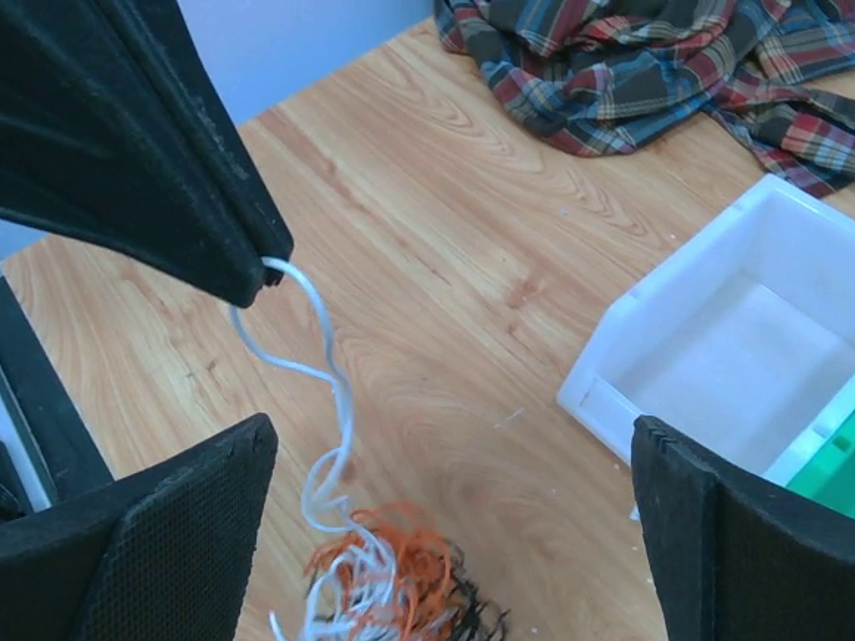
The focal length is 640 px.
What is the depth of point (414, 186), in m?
0.51
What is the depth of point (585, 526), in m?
0.35
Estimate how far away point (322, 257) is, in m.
0.48
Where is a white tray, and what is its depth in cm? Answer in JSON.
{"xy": [752, 339], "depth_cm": 40.5}
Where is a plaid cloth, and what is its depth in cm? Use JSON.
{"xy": [603, 69], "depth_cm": 50.8}
